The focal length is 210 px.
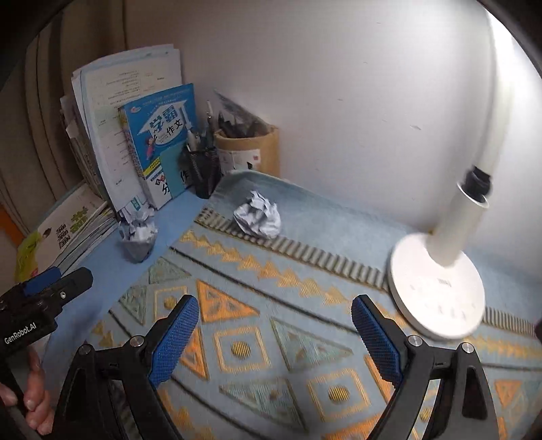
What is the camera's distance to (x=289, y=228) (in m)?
0.285

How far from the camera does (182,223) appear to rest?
310mm

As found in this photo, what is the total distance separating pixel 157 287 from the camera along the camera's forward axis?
0.224m

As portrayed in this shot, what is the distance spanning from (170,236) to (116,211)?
11.7cm

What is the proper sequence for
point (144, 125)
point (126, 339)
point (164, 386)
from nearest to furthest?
point (164, 386) < point (126, 339) < point (144, 125)

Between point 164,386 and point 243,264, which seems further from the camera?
point 243,264

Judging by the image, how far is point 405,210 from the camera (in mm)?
261

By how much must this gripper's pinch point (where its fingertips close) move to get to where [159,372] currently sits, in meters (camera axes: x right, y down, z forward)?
(-0.044, 0.014, -0.071)

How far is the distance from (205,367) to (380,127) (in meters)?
0.333

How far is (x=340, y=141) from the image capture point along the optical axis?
9.95 inches

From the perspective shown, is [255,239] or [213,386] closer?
[213,386]

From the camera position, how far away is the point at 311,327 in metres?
0.185

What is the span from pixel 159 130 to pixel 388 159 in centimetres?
35.4

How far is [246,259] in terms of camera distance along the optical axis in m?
0.251

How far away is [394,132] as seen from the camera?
206 mm

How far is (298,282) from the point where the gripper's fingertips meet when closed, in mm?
98

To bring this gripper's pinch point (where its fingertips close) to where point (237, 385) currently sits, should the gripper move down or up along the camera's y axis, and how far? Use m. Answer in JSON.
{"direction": "down", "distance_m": 0.089}

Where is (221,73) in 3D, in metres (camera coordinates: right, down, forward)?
(-0.085, -0.275, 0.255)

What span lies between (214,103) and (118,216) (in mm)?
264

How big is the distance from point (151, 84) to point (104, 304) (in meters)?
0.359

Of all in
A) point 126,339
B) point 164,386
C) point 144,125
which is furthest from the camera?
point 144,125

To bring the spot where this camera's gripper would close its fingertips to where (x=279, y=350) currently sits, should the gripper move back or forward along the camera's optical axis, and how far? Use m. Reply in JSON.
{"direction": "forward", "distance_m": 0.042}

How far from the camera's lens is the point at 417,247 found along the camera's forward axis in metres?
0.222

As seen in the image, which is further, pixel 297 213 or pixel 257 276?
pixel 297 213

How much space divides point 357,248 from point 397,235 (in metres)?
0.071

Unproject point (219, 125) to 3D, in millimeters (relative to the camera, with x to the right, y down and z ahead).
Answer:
(-88, -185, 294)

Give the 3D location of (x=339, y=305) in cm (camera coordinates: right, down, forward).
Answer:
(6.8, 6.7, 19.9)
